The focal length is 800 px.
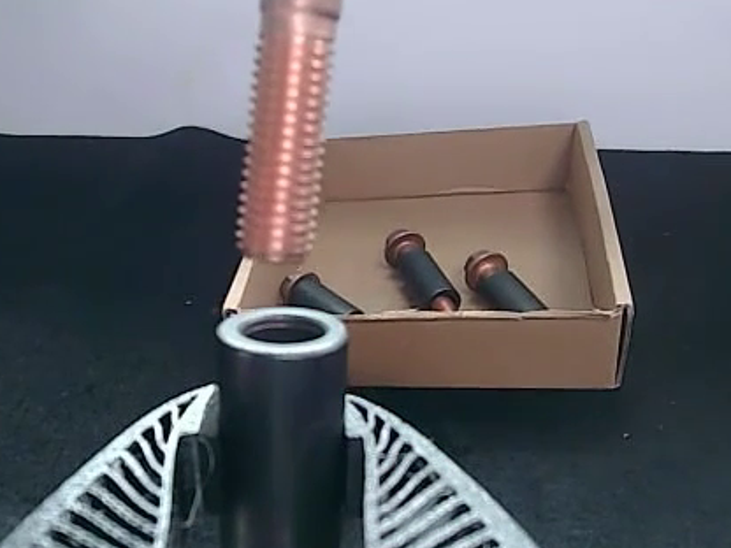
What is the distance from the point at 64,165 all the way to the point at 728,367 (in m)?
0.439

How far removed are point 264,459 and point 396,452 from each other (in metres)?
0.020

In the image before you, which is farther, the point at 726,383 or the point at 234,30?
the point at 234,30

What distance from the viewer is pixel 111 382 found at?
1.225ft

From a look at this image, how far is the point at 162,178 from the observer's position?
0.520 meters

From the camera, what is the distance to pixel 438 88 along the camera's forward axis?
480mm

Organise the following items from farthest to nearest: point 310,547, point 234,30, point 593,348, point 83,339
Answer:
1. point 234,30
2. point 83,339
3. point 593,348
4. point 310,547

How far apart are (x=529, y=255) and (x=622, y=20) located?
133 millimetres

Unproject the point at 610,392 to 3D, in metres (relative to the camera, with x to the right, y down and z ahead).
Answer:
(0.098, 0.048, 0.329)

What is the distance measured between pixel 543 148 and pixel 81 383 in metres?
0.262

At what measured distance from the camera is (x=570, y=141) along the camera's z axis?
423 mm

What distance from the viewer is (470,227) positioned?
430 millimetres

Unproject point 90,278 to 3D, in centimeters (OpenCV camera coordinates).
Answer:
(-15.6, 0.2, 44.3)

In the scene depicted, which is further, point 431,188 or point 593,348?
point 431,188

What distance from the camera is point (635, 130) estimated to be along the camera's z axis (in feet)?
1.507

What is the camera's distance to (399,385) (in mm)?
331

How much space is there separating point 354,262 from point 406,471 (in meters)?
0.308

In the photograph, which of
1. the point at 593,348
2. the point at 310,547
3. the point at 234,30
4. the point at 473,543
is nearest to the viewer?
the point at 473,543

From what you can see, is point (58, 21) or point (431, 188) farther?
point (58, 21)

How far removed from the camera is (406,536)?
9.7 cm

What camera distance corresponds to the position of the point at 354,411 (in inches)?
5.17

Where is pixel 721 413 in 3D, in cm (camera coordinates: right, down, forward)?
(13.3, 5.3, 31.3)

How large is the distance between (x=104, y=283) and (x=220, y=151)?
143 millimetres
